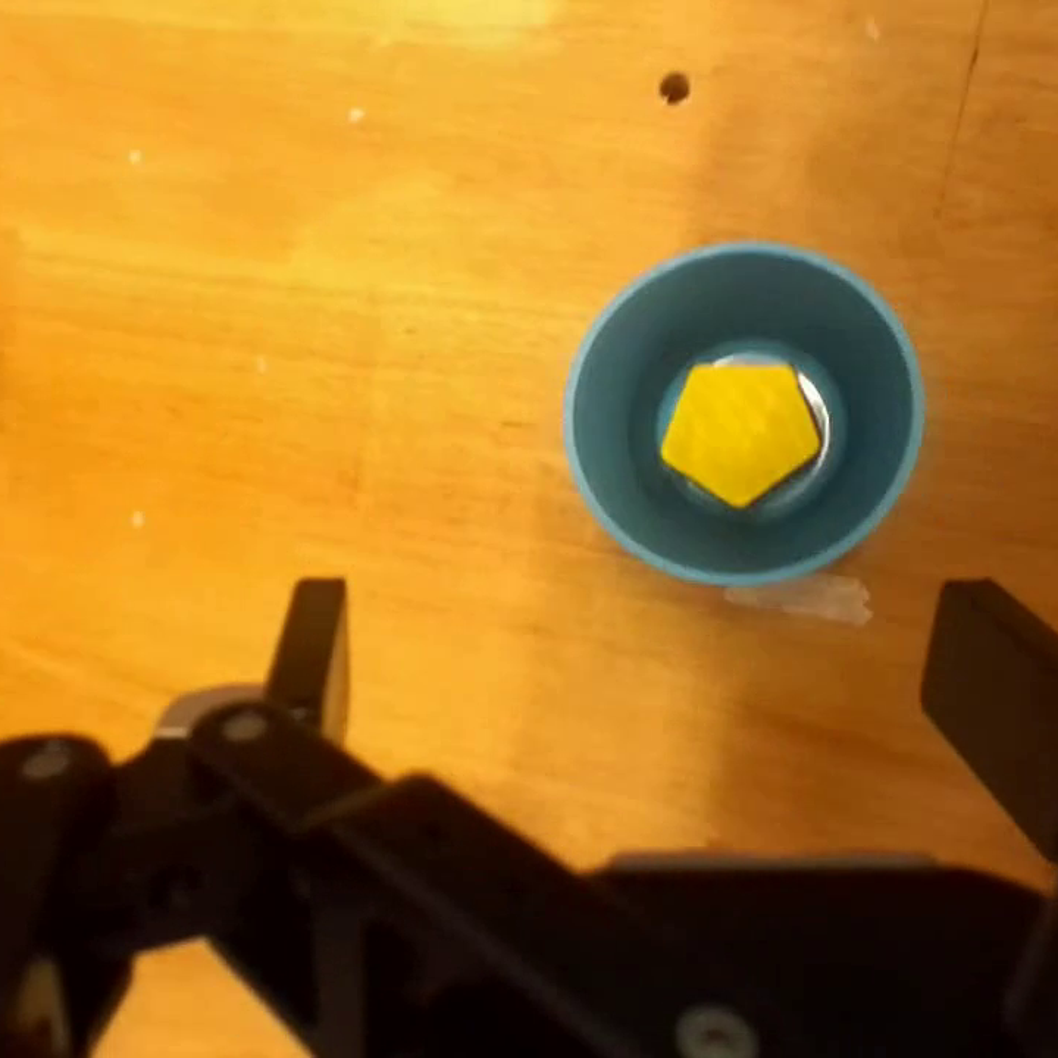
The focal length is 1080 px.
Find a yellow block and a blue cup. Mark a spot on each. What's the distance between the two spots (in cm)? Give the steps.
Yellow block: pixel (741, 438), depth ≈ 29.2 cm
Blue cup: pixel (748, 303), depth ≈ 27.0 cm
Difference across the image ≈ 3.2 cm
Depth difference = 29.2 - 27.0 = 2.2 cm
Straight-line distance = √(difference across the image² + depth difference²) = √(3.2² + 2.2²) = 3.9 cm
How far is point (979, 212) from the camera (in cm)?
29.7
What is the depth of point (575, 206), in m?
0.33
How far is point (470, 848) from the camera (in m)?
0.09
